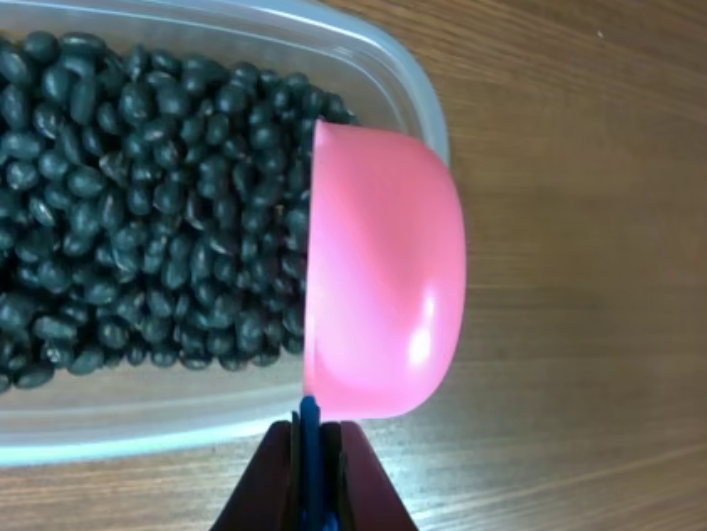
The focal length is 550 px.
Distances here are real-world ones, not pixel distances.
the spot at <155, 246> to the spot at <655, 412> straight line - 35.5 cm.
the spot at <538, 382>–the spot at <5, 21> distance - 29.6 cm.
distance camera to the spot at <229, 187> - 15.8 cm.
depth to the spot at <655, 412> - 37.5 cm.
